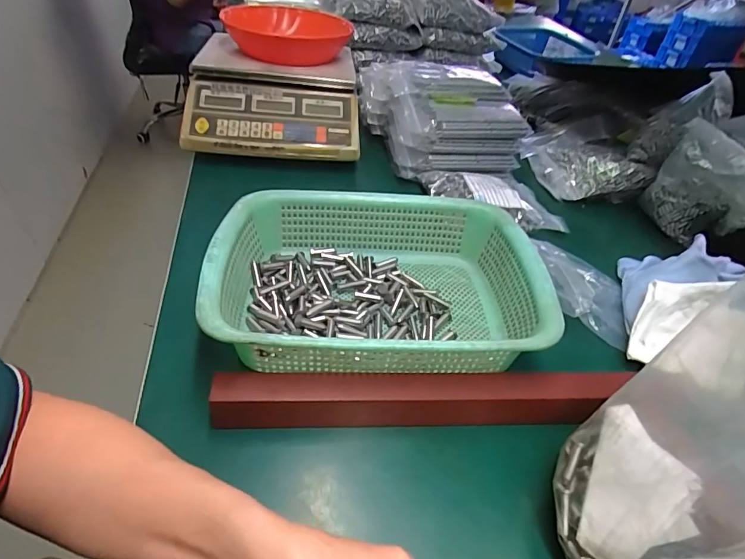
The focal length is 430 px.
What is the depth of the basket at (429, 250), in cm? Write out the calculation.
Edges: (195, 293), (557, 293)
Real span ≈ 35.4 cm
Span in the image = 557 - 195 = 362 px
Distance = focal length × real span / span in the image = 430 × 35.4 / 362 = 42.0 cm
